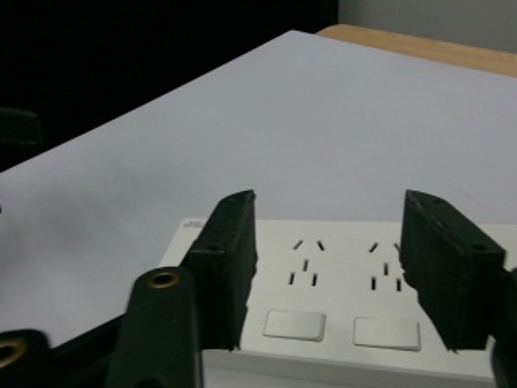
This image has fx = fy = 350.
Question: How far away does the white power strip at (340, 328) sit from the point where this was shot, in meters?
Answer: 0.166 m

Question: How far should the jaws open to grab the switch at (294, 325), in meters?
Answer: 0.012 m

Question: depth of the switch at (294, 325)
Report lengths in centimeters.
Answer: 17.1 cm

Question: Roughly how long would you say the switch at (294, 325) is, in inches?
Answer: 1.1 in

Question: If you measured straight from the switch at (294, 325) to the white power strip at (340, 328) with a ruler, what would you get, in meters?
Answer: 0.022 m

